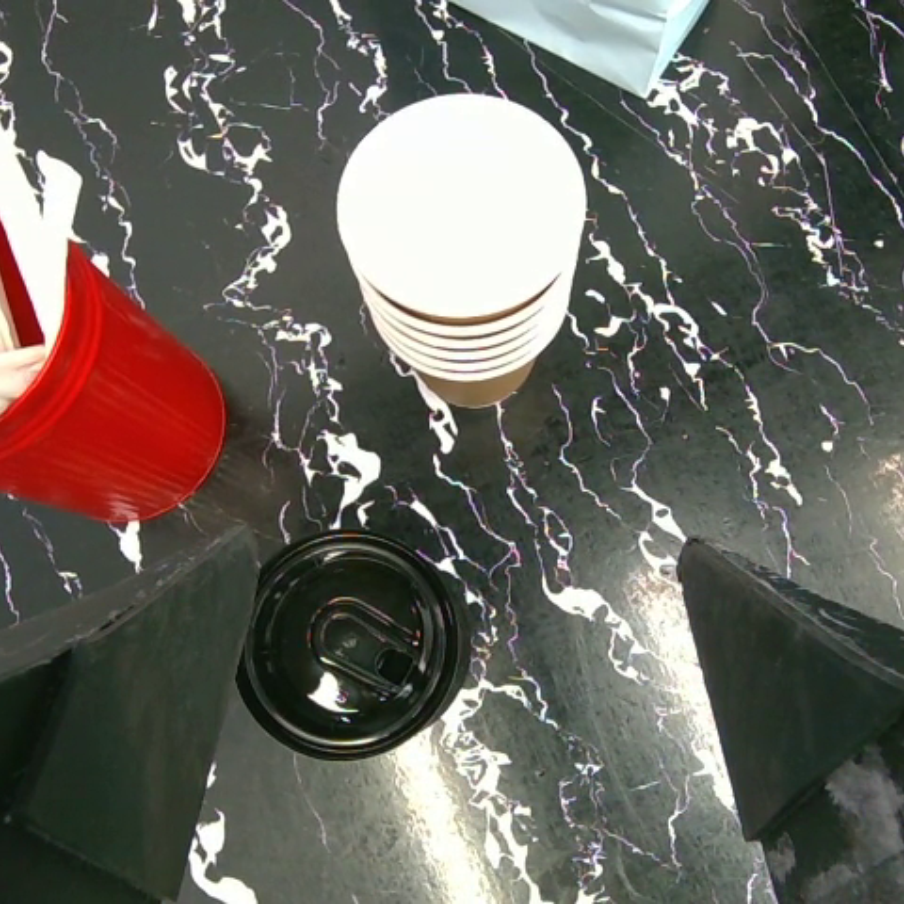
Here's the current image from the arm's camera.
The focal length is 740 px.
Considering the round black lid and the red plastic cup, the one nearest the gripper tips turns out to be the round black lid.
